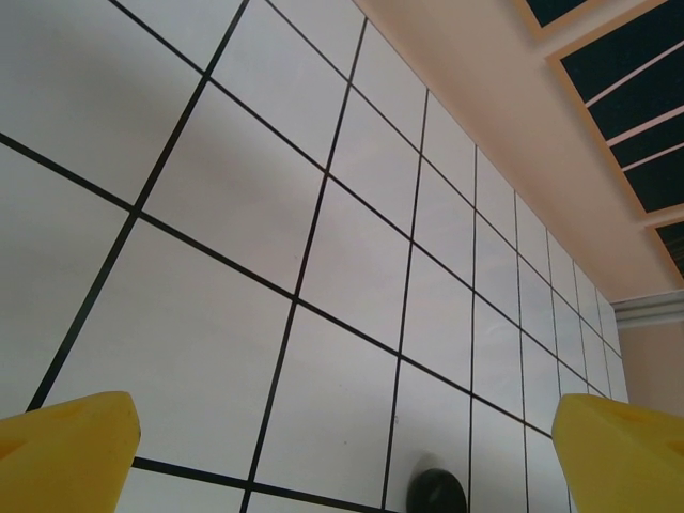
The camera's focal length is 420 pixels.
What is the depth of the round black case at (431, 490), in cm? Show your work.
Actual span ≈ 3.8 cm
Edge pixels: (407, 490), (463, 490)
Span in pixels = 463 − 407 = 56 px
Distance from the camera = focal length × actual span / span in pixels = 420 × 3.8 / 56 = 28.5 cm
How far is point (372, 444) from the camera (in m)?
0.265
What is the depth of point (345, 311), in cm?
27.9
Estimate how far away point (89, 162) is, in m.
0.188
